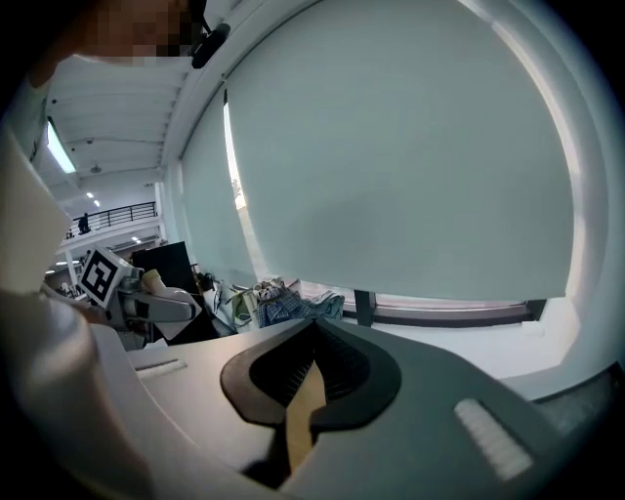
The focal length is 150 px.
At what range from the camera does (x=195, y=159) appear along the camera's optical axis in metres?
1.36

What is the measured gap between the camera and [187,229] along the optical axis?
200.7 cm

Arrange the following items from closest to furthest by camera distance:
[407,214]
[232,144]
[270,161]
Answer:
[407,214] → [270,161] → [232,144]

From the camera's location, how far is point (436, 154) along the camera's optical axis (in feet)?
1.15

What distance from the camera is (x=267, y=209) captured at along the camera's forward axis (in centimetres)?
85.8

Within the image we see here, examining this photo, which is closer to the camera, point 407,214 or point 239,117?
point 407,214

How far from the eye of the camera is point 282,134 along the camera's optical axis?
662mm

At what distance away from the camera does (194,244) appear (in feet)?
6.24

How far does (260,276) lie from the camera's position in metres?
1.10

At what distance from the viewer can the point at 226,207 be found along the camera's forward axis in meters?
1.14

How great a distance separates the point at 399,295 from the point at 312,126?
832mm

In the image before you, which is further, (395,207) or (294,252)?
(294,252)

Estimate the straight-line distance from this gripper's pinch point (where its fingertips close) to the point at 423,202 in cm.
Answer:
52.3

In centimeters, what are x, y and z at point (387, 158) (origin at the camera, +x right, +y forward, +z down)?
(25.7, 44.7, -31.4)

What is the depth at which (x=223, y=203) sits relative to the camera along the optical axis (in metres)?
1.15

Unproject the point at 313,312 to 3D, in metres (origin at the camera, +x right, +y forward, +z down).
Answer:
(-0.004, 0.716, 0.333)

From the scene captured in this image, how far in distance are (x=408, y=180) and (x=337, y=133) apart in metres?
0.34

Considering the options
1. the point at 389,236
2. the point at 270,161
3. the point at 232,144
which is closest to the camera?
the point at 389,236

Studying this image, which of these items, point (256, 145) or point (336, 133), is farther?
point (256, 145)

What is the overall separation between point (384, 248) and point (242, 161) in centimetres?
104.1

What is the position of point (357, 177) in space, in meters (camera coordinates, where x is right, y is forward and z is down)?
(0.167, 0.528, -0.270)

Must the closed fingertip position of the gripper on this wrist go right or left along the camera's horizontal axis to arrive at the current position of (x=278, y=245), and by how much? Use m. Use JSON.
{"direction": "left", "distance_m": 0.212}

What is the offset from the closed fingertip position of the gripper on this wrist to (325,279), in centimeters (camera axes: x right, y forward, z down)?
(6.3, 64.4, 11.8)

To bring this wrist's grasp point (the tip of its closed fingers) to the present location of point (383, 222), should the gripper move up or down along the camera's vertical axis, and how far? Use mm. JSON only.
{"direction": "up", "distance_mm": 145}

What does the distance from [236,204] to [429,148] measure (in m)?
1.20

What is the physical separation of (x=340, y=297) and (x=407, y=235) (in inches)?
19.17

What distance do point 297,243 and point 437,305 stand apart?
0.83 m
